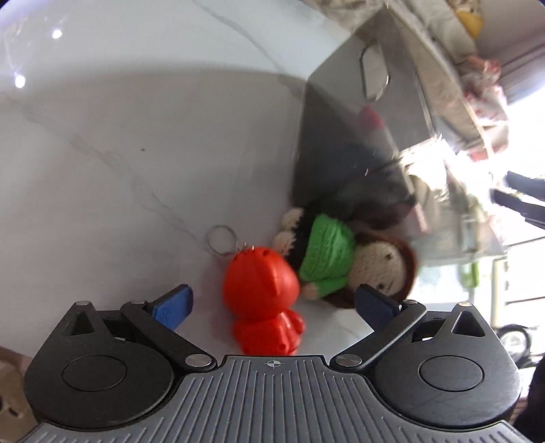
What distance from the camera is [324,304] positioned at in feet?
0.767

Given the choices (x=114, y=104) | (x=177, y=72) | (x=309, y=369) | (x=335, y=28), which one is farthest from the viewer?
(x=335, y=28)

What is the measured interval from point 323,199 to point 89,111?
0.207 metres

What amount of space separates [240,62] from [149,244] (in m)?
0.211

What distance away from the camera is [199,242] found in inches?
7.18

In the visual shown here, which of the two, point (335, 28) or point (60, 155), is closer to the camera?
point (60, 155)

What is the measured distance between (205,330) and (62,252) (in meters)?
0.117

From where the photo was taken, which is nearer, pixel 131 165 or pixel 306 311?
pixel 131 165

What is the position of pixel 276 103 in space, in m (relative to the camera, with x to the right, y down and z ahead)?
(0.003, -0.130, 0.251)

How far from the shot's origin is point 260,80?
24.6cm

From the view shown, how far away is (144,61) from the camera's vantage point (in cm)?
17.9

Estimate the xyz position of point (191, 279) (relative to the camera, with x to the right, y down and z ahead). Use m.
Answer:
(-0.058, 0.038, 0.174)

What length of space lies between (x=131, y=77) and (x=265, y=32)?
0.649 feet

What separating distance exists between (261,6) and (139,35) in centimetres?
21.1

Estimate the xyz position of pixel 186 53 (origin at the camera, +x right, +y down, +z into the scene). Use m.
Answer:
(-0.086, -0.172, 0.204)

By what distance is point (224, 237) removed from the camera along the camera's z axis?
0.193m

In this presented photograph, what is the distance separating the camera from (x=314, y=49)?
0.319 m

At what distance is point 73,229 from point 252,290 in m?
0.128

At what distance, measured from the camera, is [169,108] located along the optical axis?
0.612ft

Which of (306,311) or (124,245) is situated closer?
(124,245)

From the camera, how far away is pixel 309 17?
0.345 meters

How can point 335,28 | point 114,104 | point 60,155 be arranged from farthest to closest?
1. point 335,28
2. point 114,104
3. point 60,155

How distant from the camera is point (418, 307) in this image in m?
0.087
